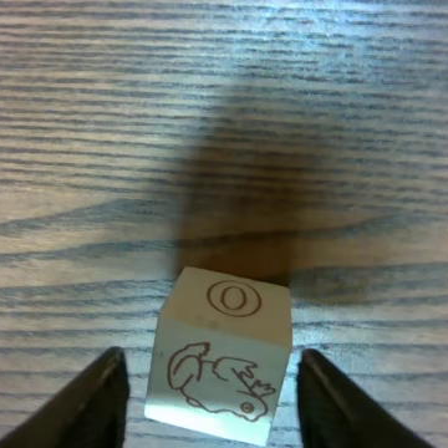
The sideways and vertical offset from the gripper's axis to the pale block is 0 cm to the right and 1 cm up.
